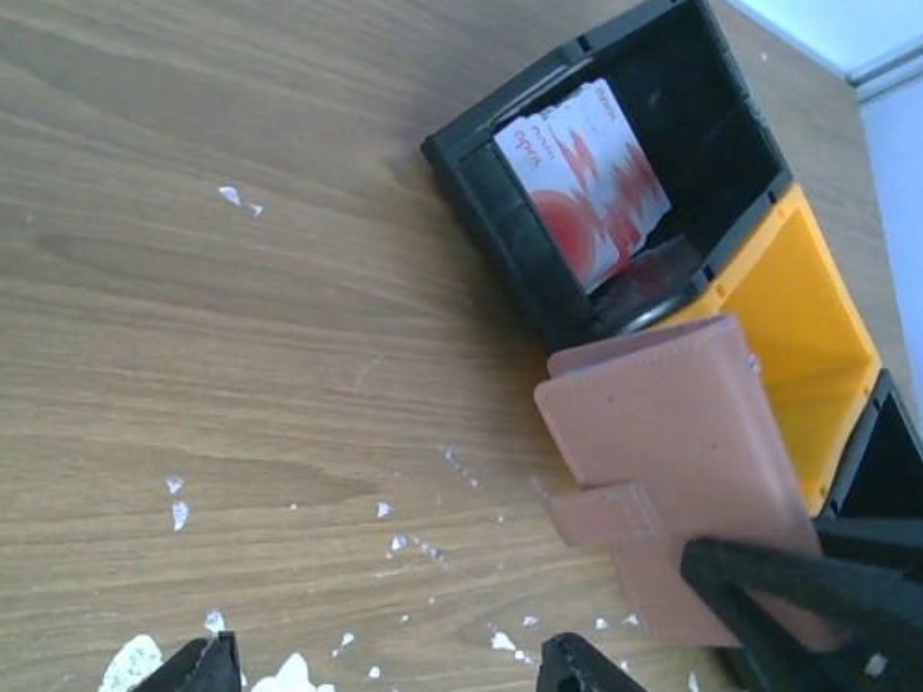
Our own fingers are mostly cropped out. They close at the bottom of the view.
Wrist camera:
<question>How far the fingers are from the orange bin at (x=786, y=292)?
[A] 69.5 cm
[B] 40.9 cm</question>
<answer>[B]</answer>
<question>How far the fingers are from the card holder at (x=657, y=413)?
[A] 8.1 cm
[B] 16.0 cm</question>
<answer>[B]</answer>
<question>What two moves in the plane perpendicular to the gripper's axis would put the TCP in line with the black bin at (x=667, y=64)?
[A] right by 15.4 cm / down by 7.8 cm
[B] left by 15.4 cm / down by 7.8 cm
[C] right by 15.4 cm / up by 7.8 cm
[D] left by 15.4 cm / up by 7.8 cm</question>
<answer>[C]</answer>
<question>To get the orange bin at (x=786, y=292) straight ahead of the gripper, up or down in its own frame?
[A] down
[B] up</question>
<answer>[A]</answer>
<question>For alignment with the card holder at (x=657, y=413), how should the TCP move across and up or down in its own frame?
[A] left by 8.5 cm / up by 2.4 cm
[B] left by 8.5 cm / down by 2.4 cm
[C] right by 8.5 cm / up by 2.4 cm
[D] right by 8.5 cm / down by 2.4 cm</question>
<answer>[D]</answer>
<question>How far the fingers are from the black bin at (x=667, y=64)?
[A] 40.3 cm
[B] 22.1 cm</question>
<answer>[A]</answer>
